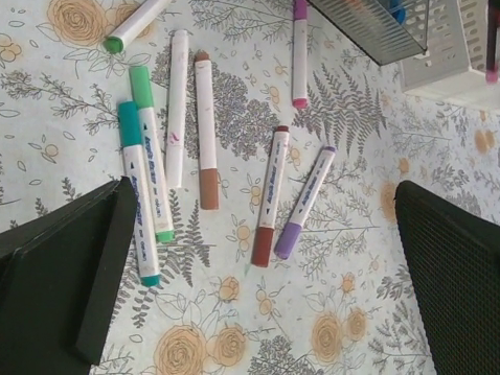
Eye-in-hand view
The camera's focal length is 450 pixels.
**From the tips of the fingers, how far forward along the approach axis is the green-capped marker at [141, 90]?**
about 0.142 m

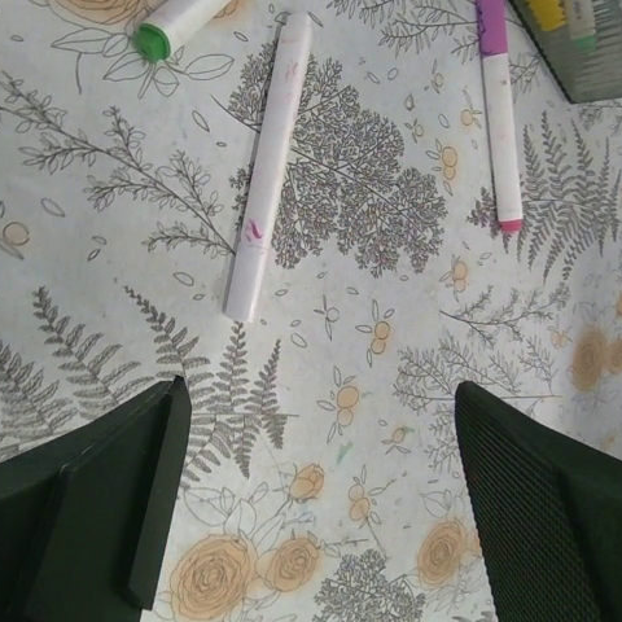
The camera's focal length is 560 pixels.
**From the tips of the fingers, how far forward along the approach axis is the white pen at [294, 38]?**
about 0.145 m

